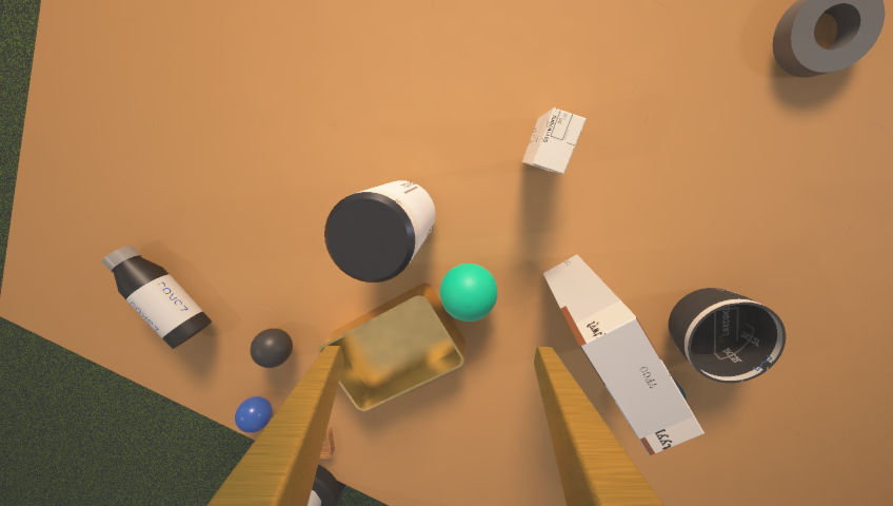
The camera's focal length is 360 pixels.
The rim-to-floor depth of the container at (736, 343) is 41 mm.
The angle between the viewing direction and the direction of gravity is 16°.
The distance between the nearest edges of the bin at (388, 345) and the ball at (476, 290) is 9 mm.
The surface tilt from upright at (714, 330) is 90°.
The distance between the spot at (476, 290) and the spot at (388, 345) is 142 mm.
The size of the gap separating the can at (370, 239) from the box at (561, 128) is 94 mm.
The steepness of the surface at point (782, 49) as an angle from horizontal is 90°.
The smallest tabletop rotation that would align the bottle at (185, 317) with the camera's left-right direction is 53°.
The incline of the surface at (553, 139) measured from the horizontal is 0°.
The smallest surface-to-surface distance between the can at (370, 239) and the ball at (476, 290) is 38 mm.
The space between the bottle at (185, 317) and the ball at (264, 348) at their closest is 56 mm.
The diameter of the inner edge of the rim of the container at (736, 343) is 76 mm.
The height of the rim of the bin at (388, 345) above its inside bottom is 33 mm.
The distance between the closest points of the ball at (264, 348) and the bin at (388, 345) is 40 mm.
